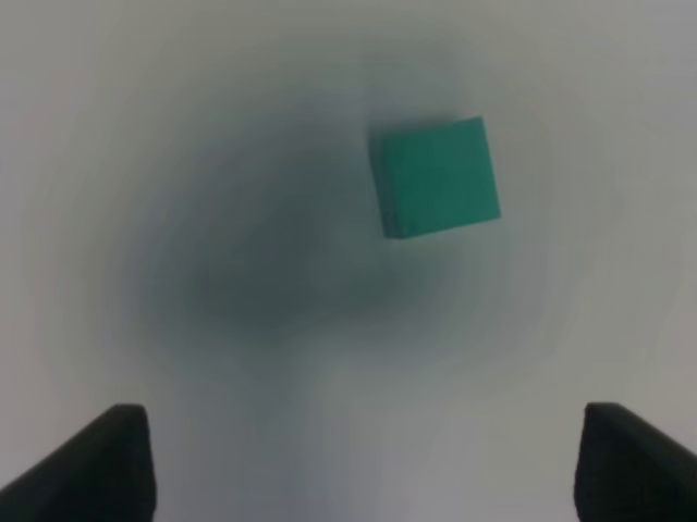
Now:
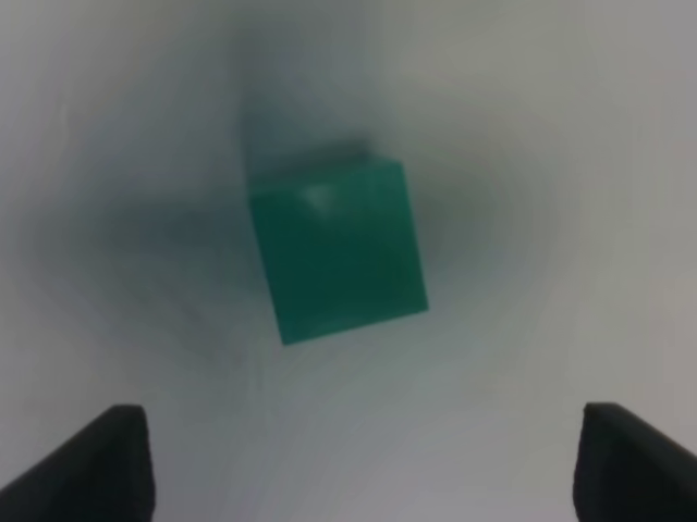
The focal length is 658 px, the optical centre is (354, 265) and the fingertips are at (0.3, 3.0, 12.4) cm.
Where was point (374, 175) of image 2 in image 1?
[464, 125]
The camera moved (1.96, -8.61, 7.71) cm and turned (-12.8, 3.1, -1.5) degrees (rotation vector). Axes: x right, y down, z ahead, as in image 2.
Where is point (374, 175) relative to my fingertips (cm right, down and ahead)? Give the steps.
In image 1: (464, 125)
Lens distortion: small
Corrected for the turn = (464, 125) rotated by (12.8, -3.1, 1.5) degrees = (440, -35)
Disparity in y = -35 - 175 = -210 px
Pixels from centre = -35 - 265 = -300 px
Depth = (focal length * move down - pixels from centre * move ahead) / disparity = (658 * (-8.61) - (-300) * 7.71) / (-210) = (-5665.38 - (-2313)) / (-210) = -3352.38 / (-210) = 16.0 cm
Right of the camera = (x - centre x) * depth / focal length = (374 - 354) * 16.0 / 658 = 0.5 cm
Down from the camera = (y - centre y) * depth / focal length = (175 - 265) * 16.0 / 658 = -2.2 cm
Offset = (right, down, depth) - fingertips = (0.5, -2.2, 16.0) - (0.3, 3.0, 12.4) = (0.2, -5.2, 3.6) cm
Is that point where the fingertips would close? no
